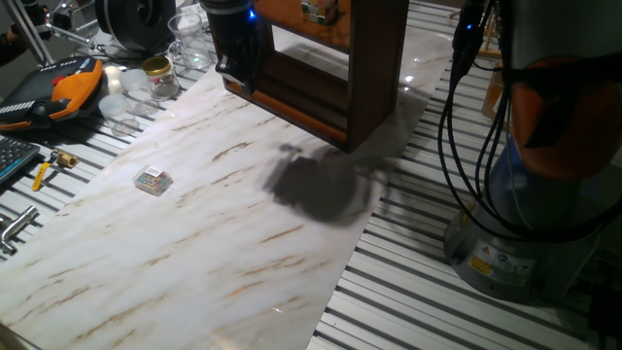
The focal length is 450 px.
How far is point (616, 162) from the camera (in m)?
0.496
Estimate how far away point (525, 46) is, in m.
0.483
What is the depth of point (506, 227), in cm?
67.8
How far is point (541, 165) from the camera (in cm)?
51.4
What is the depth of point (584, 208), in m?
0.663
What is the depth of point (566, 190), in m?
0.520
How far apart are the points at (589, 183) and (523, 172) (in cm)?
6.9
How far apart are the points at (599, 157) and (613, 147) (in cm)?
1.8
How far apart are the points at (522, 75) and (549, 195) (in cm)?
15.5
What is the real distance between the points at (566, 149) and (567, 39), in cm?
11.7
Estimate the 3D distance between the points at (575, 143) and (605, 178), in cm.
6.4
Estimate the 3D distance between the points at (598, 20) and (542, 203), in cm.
29.4
